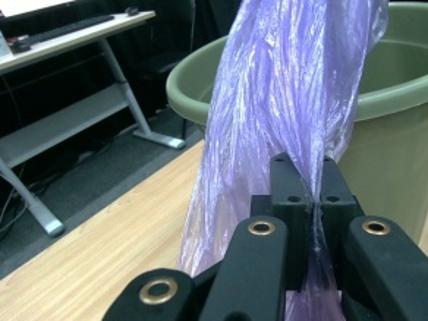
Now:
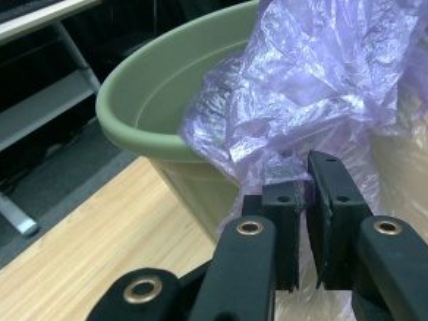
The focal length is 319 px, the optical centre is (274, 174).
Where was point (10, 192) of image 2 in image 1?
[42, 194]
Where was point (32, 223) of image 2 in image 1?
[59, 224]
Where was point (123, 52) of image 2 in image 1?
[160, 68]
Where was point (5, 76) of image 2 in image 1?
[50, 86]
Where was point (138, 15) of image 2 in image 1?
[176, 36]
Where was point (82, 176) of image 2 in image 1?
[109, 183]
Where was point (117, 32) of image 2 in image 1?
[155, 51]
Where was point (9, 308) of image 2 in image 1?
[50, 285]
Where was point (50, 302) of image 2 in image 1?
[88, 282]
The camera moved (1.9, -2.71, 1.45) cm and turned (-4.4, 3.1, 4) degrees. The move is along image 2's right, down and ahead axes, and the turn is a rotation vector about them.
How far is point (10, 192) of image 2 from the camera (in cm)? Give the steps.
Same point in image 1: (42, 194)
Lens distortion: small
With the camera's turn undone = (42, 194) rotated by (4.4, -3.1, -4) degrees = (17, 187)
Disparity in x = 17 − 10 = 7 px, too small to triangulate
Estimated depth ≈ 171.9 cm
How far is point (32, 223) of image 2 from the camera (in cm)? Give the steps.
Same point in image 1: (59, 224)
Lens distortion: small
With the camera's turn undone = (59, 224) rotated by (4.4, -3.1, -4) degrees = (39, 216)
Disparity in x = 39 − 32 = 7 px, too small to triangulate
Estimated depth ≈ 143.7 cm
